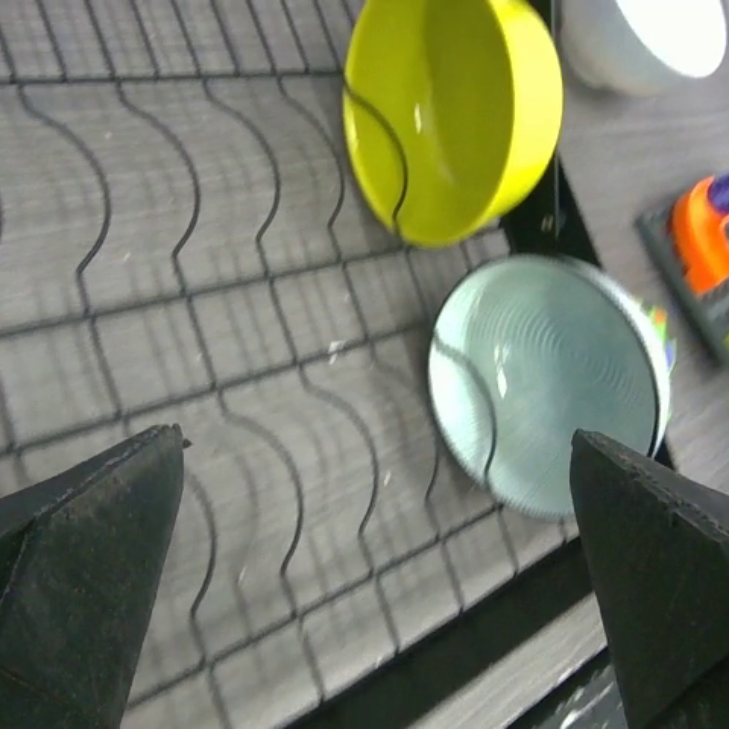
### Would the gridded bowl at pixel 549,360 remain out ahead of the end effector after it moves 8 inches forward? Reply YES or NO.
NO

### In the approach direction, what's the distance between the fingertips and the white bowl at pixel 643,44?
About 31.0 centimetres, forward only.

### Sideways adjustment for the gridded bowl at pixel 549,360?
My estimate is 7.5 centimetres to the right.

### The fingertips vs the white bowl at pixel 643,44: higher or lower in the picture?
In the picture, the fingertips appear lower than the white bowl at pixel 643,44.

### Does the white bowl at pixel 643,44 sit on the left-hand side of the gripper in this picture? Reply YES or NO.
NO

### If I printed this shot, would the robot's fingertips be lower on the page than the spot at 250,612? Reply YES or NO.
NO.

